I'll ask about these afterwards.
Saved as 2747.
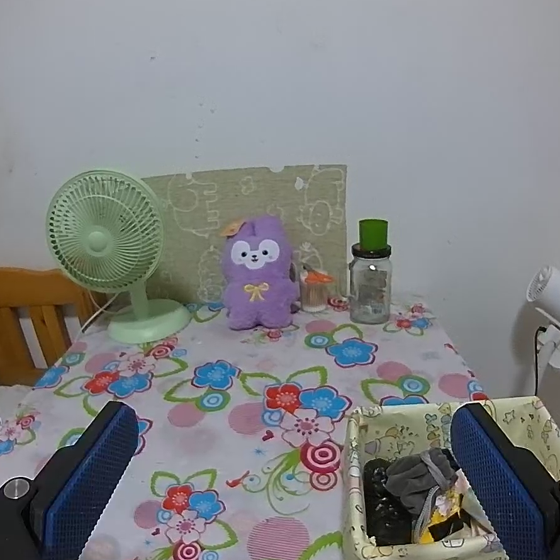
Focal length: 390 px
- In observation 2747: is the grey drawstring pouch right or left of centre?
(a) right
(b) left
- (a)
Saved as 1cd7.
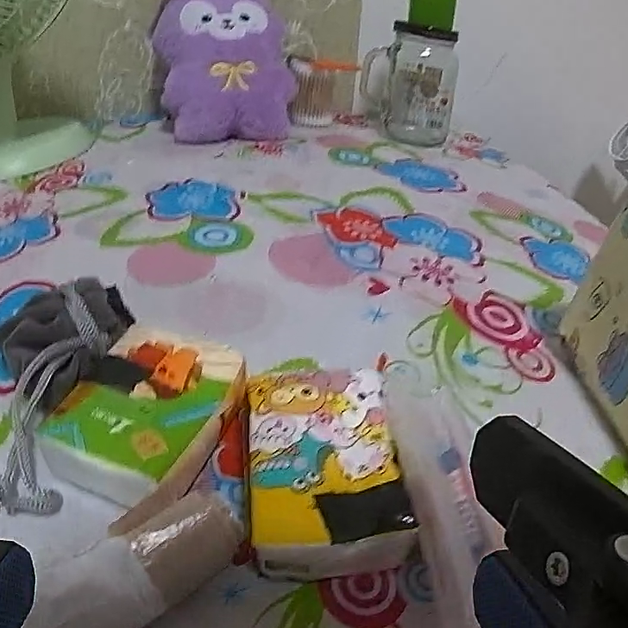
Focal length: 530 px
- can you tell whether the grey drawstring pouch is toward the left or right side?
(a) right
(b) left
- (b)
